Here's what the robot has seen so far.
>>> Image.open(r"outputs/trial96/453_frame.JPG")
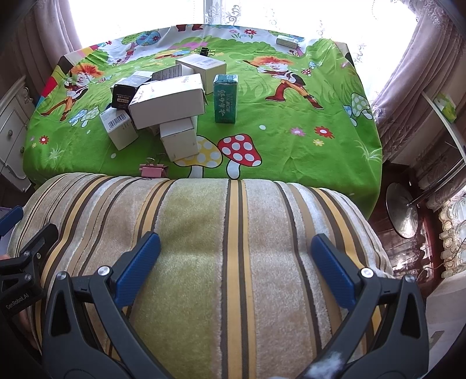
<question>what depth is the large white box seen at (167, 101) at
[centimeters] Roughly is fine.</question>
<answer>17 centimeters</answer>
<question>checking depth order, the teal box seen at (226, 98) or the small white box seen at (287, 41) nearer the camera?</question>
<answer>The teal box</answer>
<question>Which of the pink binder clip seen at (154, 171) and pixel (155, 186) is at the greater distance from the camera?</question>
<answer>The pink binder clip seen at (154, 171)</answer>
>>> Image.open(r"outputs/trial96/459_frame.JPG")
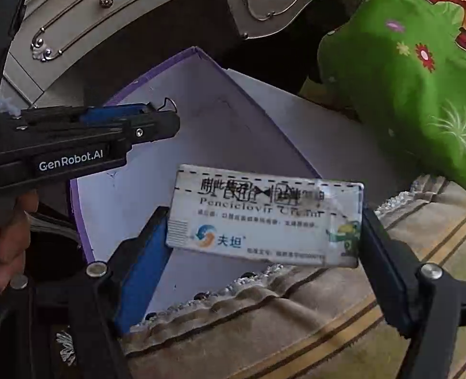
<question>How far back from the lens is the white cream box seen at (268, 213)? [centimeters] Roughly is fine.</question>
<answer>11 centimeters</answer>
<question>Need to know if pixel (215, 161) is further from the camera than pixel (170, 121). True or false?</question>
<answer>True</answer>
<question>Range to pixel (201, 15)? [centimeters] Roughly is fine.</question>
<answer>56 centimeters</answer>
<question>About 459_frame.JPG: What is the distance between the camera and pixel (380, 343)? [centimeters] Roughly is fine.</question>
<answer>12 centimeters</answer>
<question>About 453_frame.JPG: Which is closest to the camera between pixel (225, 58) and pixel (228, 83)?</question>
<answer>Pixel (228, 83)</answer>
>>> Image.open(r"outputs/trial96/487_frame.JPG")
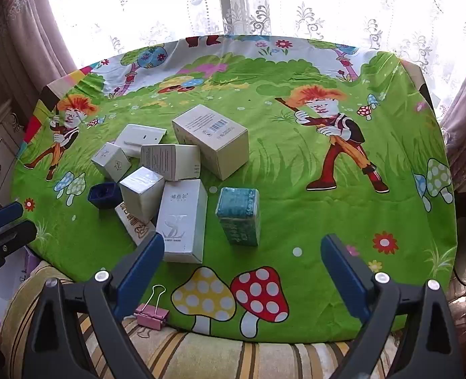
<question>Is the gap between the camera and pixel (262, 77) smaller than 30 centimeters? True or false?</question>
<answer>False</answer>
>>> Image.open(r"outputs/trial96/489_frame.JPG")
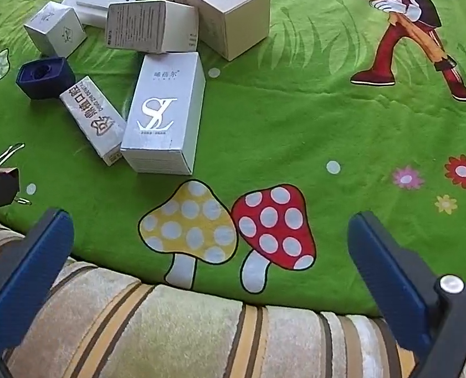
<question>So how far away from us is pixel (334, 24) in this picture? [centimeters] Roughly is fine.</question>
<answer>28 centimeters</answer>
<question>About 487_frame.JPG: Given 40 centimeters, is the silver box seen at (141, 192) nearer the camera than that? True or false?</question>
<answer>True</answer>
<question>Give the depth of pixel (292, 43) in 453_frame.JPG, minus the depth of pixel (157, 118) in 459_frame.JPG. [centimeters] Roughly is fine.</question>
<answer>26 centimeters</answer>
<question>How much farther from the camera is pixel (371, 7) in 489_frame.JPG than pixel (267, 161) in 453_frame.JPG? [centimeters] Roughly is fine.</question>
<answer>6 centimeters</answer>
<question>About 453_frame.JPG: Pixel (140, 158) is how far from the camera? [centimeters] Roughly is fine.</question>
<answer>22 centimeters</answer>
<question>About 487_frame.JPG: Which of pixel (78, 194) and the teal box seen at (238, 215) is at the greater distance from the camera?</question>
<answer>Pixel (78, 194)</answer>
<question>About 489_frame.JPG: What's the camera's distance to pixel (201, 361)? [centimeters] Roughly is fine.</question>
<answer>15 centimeters</answer>
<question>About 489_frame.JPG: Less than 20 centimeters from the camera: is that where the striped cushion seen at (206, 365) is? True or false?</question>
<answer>True</answer>
